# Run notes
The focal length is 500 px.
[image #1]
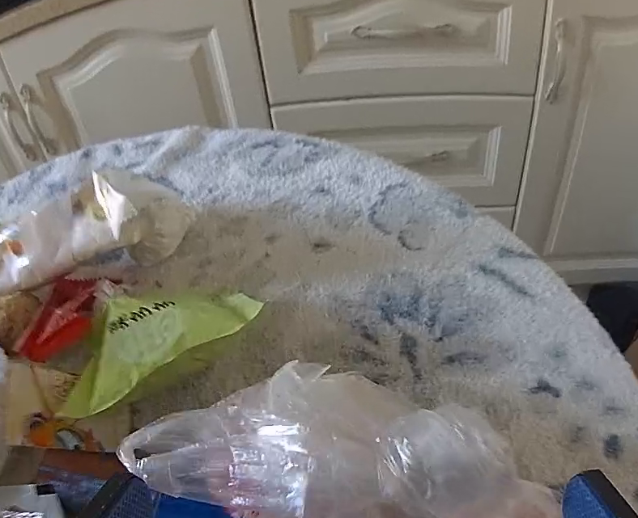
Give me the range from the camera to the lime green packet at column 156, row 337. The lime green packet at column 156, row 337 appears at a camera distance of 15.8 cm.
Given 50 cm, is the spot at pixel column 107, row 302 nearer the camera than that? yes
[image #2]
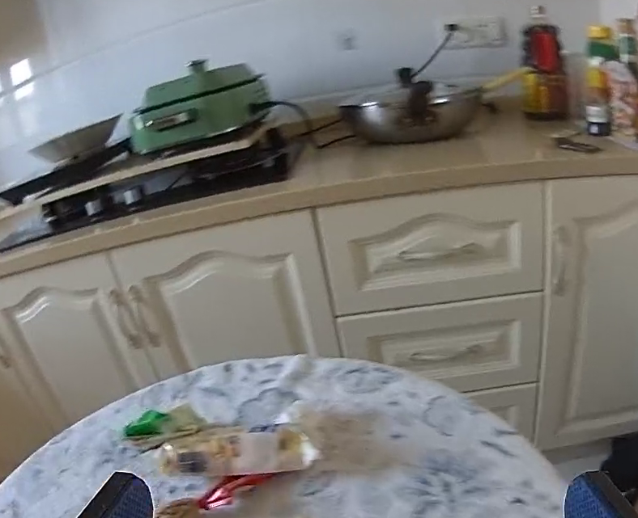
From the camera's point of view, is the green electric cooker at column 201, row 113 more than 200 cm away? no
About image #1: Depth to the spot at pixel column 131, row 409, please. Looking through the camera, the spot at pixel column 131, row 409 is about 17.5 cm away.
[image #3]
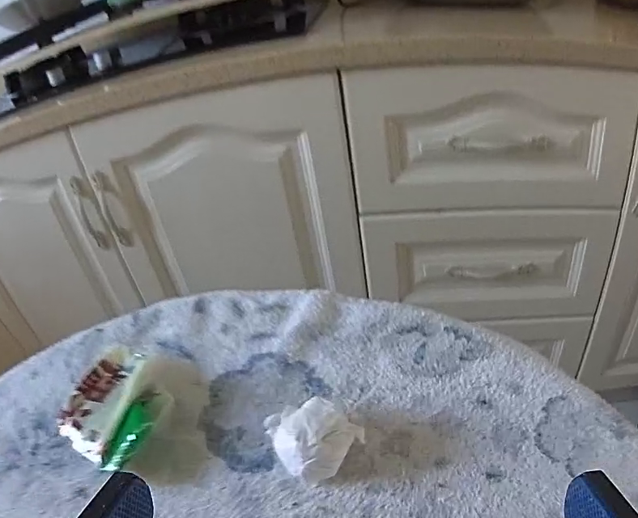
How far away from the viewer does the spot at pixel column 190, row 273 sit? The camera sees the spot at pixel column 190, row 273 at a depth of 78.4 cm.
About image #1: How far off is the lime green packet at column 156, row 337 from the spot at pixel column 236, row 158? A string stretched from the spot at pixel column 236, row 158 to the lime green packet at column 156, row 337 would measure 15.8 cm.
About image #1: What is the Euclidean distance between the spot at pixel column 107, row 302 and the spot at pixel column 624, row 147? Measured in 3D, the distance from the spot at pixel column 107, row 302 to the spot at pixel column 624, row 147 is 81.2 cm.
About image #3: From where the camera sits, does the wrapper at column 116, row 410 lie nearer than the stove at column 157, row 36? yes
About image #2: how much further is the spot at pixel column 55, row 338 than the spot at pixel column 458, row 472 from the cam Compared with the spot at pixel column 458, row 472, the spot at pixel column 55, row 338 is farther from the lens by 63.0 cm.
